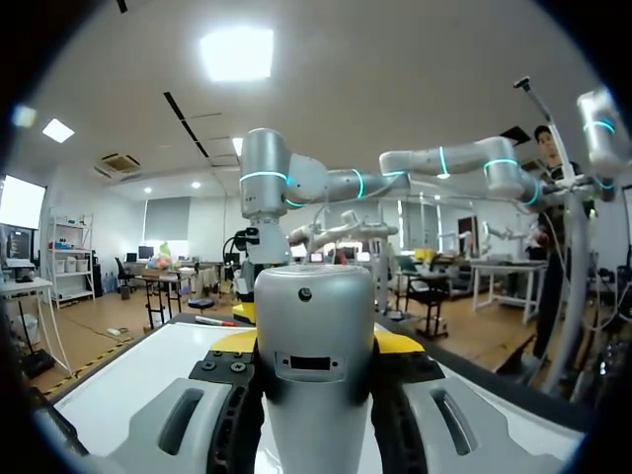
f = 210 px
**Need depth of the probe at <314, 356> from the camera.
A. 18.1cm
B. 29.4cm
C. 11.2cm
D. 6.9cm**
D

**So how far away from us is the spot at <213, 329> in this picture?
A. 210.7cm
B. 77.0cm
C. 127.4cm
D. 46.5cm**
D

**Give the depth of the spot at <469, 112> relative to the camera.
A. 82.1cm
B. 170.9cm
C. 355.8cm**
B

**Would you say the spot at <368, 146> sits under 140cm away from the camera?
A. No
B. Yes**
A

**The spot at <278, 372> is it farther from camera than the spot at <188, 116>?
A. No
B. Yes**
A

